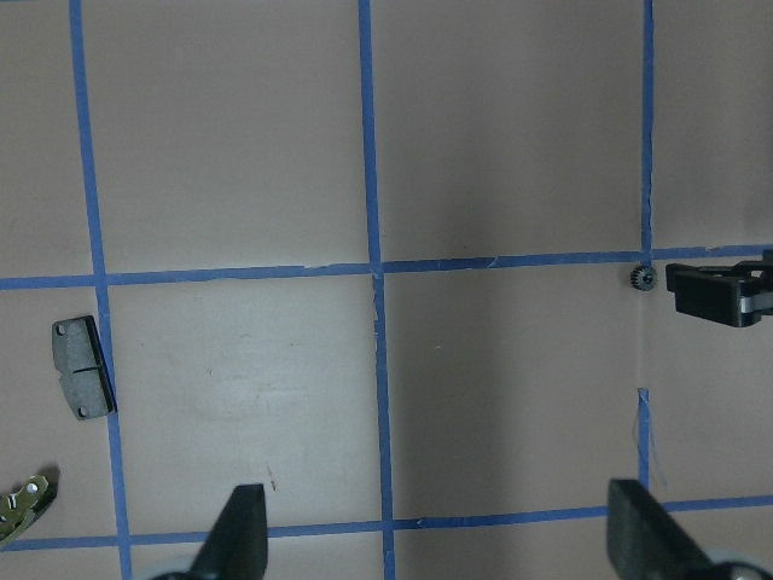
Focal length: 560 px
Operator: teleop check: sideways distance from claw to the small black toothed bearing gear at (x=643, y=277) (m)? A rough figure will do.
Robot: Best guess: 0.21 m to the right.
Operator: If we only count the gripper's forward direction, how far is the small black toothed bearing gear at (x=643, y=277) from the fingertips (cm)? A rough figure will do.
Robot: The small black toothed bearing gear at (x=643, y=277) is 34 cm ahead.
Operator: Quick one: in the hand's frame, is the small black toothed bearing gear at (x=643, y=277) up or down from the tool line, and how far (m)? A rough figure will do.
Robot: The TCP, moving up or down in the gripper frame to center on the small black toothed bearing gear at (x=643, y=277), needs to go 0.03 m up.
